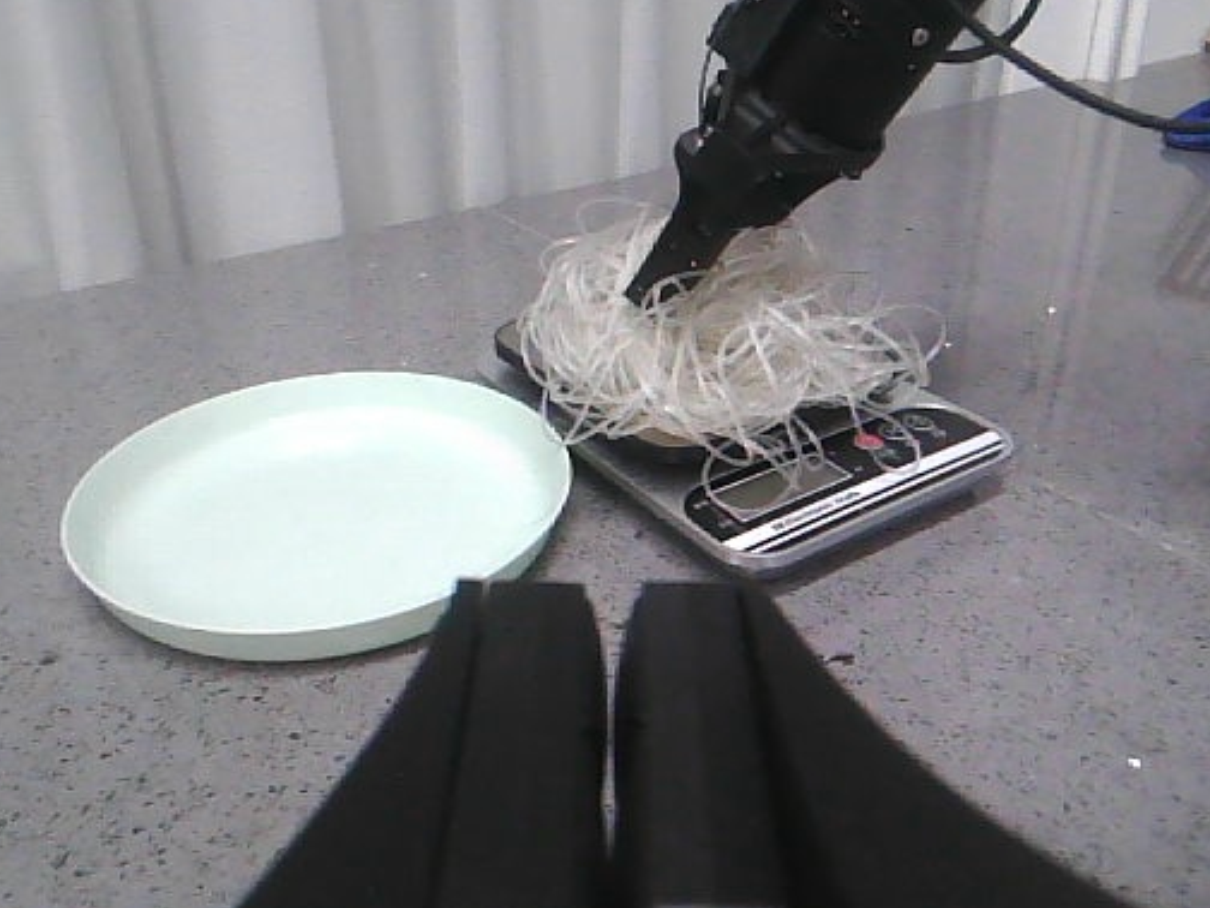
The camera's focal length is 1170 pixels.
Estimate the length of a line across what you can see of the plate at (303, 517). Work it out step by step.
True span ≈ 17.8 cm
Edge pixels: (63, 548), (568, 485)
Apparent span = sqrt((568 - 63)^2 + (548 - 485)^2) = 509 px
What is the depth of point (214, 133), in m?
0.72
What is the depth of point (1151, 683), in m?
0.37
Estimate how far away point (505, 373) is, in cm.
56.5
